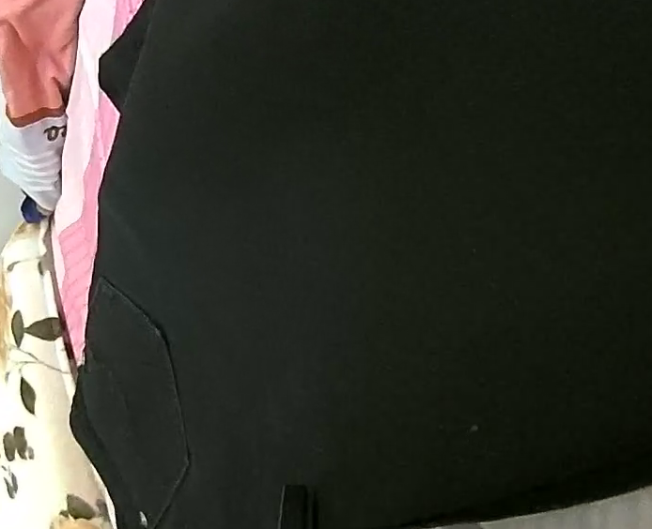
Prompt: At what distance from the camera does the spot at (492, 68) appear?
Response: 3.4 inches

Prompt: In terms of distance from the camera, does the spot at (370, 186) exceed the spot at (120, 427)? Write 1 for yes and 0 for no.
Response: 0

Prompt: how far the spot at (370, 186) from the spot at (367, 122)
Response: 0.5 inches

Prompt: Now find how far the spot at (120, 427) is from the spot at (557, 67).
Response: 11.9 inches

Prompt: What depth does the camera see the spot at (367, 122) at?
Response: 4.5 inches

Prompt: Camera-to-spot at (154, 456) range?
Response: 10.7 inches

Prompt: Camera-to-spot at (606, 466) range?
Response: 3.0 inches

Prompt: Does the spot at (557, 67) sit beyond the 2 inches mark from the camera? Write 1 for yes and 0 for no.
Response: 1

